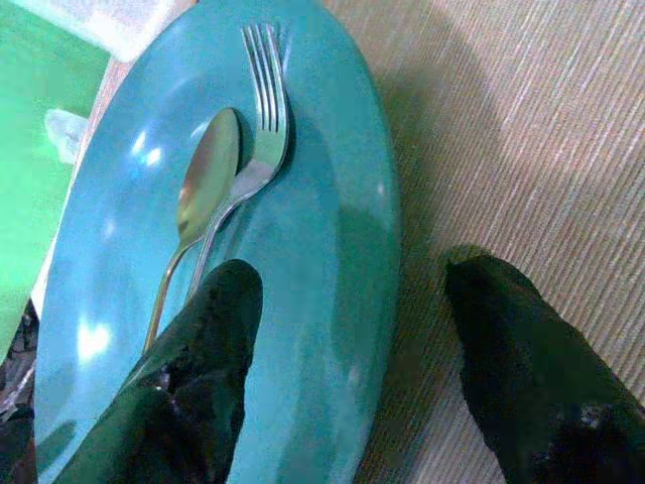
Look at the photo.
The depth of pixel column 376, row 333 is 0.087 m.
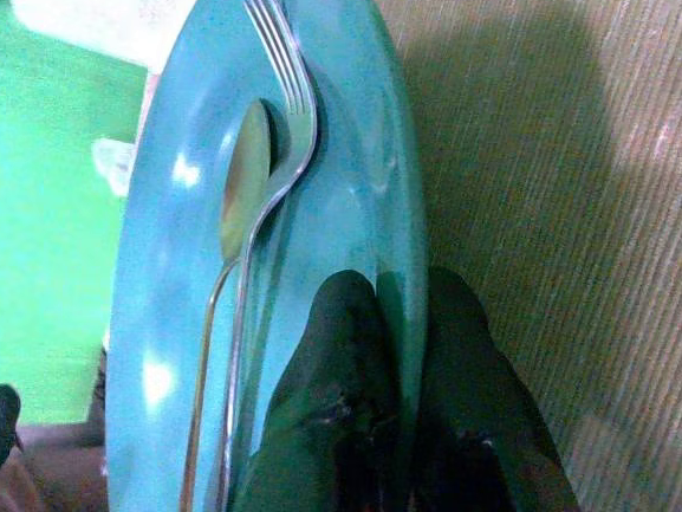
The depth of pixel column 606, row 186 is 0.080 m.
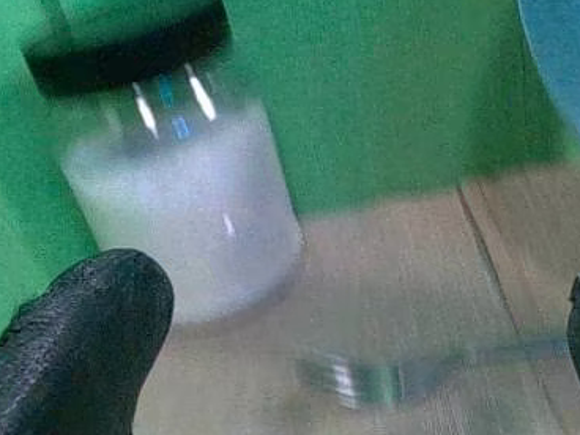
The depth of pixel column 336, row 76 is 0.380 m.
